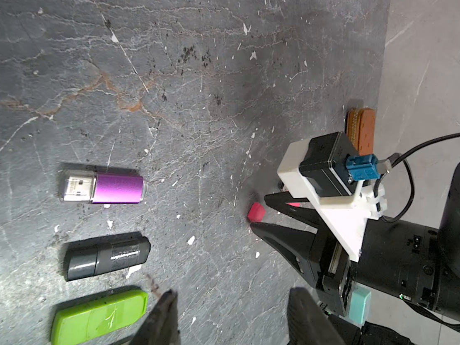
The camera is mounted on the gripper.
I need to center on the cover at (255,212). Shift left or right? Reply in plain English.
From what I can see, right.

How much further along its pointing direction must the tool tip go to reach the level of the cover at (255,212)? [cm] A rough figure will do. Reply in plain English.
Approx. 17 cm.

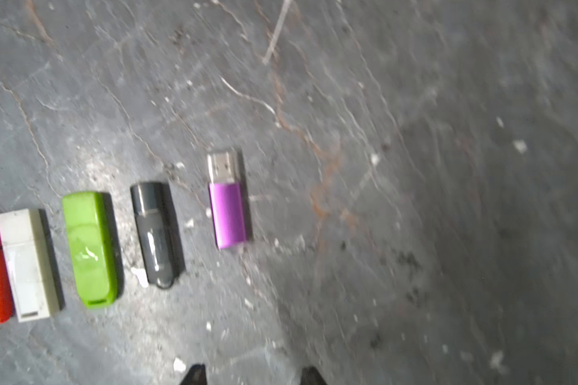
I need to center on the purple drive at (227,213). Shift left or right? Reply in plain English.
From what I can see, left.

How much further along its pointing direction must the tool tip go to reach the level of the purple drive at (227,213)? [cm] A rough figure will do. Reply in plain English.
Approx. 7 cm.

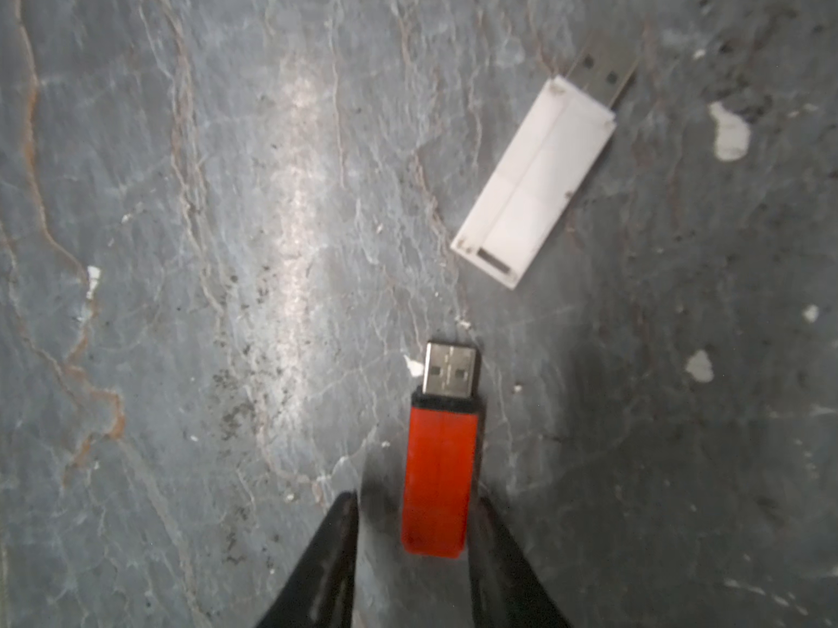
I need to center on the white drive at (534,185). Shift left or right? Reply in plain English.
From what I can see, right.

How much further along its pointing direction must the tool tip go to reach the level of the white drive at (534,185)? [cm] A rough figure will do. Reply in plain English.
Approx. 2 cm.

